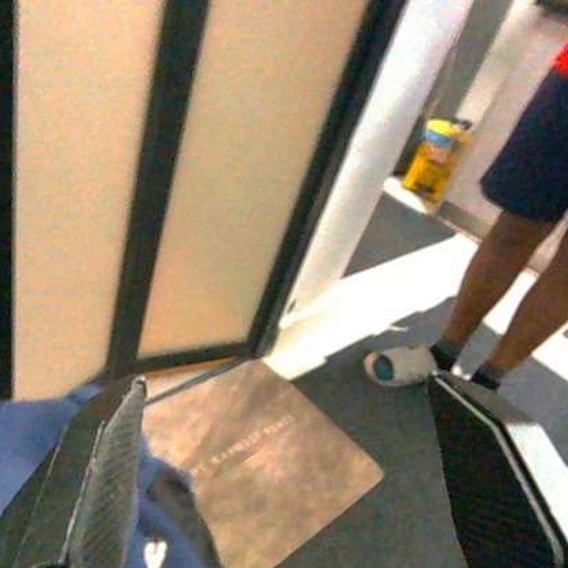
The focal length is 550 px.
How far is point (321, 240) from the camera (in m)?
1.084
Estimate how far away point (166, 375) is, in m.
1.094
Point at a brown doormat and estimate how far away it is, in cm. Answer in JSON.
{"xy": [265, 474], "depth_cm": 98.4}
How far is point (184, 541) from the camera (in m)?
0.283
